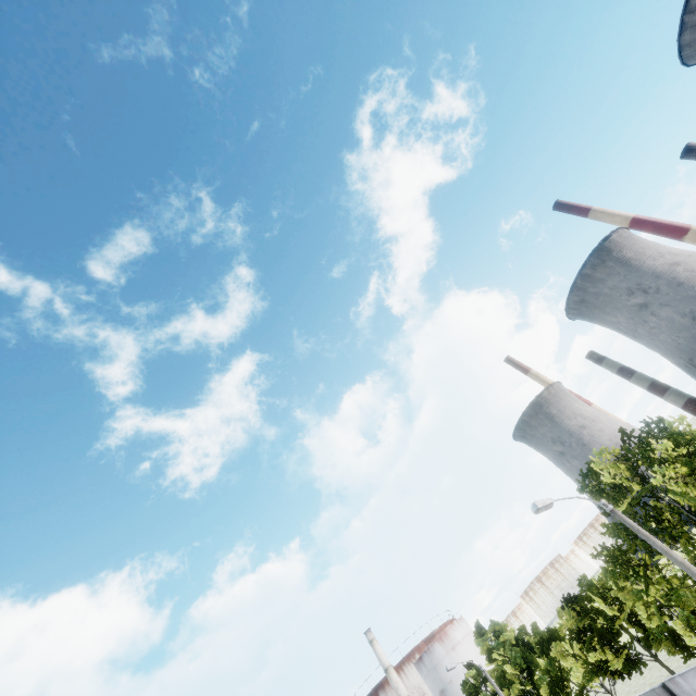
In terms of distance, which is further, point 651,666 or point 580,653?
point 651,666

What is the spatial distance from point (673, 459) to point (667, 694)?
33.3 feet

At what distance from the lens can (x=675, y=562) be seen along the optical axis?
1172 cm

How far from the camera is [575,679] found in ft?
80.0

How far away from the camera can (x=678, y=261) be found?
239 feet

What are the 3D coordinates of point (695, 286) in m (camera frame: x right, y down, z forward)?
(68.58, -12.13, 68.69)

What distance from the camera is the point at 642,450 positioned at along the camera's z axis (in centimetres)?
1612

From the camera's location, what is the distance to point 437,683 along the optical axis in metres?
62.3

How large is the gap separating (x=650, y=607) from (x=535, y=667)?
1675cm

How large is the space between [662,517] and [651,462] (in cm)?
436

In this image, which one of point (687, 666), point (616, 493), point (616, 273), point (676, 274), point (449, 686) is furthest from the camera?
point (616, 273)

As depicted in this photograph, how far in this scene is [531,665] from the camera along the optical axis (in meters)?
30.2

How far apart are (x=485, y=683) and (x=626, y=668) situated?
24.7 metres

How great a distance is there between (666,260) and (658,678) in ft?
250

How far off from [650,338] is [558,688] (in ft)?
254

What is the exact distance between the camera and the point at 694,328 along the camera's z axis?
68.1 m

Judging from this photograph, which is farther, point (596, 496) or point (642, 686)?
point (642, 686)

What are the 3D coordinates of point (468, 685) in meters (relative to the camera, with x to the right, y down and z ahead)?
(13.17, 36.99, 38.12)

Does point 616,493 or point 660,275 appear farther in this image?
point 660,275

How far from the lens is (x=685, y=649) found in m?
18.6

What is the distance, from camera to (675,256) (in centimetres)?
7388

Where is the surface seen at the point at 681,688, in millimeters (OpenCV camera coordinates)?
(14068, 14389, 14688)

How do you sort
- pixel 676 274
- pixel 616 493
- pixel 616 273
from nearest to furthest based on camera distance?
pixel 616 493 → pixel 676 274 → pixel 616 273
